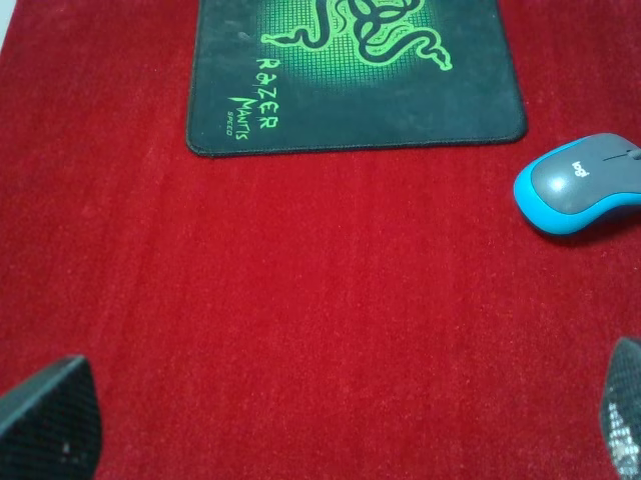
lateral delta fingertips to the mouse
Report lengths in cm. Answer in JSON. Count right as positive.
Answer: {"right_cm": 15.7}
